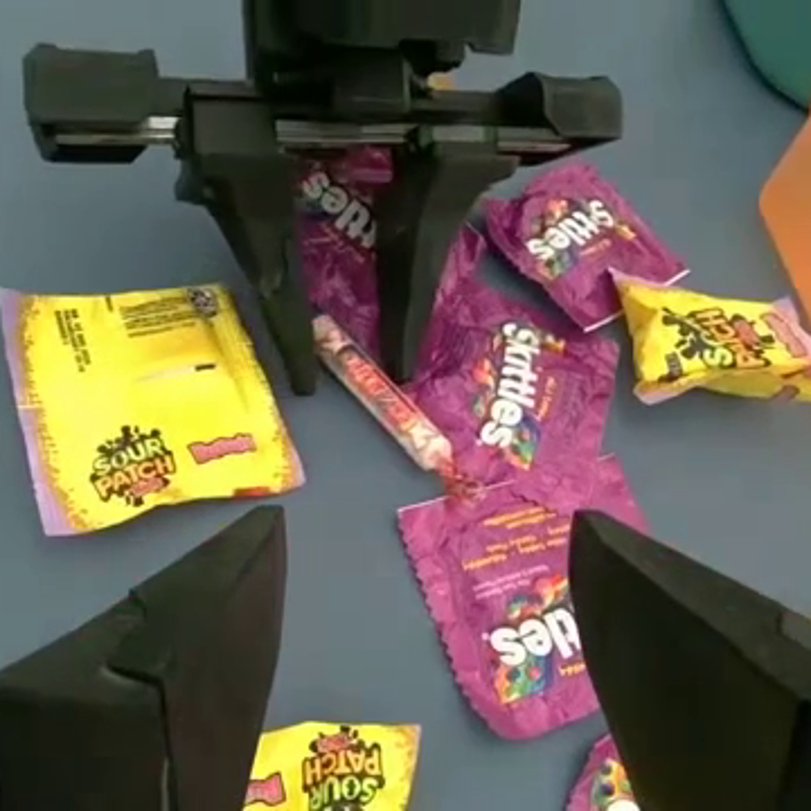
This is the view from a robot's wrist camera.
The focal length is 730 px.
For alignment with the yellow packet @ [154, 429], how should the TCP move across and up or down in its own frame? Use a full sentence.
The alignment correction needed for the yellow packet @ [154, 429] in the gripper frame is 7.3 cm left and 2.4 cm down.
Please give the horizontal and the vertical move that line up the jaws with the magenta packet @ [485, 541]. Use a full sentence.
Relative to where the gripper currently aims, the magenta packet @ [485, 541] lies 2.6 cm right and 6.3 cm down.
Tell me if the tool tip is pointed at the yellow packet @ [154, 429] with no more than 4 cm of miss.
no
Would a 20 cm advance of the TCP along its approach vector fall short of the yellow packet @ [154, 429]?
no
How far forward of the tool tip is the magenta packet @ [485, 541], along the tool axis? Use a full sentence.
Depth-wise, along the approach, the magenta packet @ [485, 541] lies in front of the fingers by 10.3 cm.
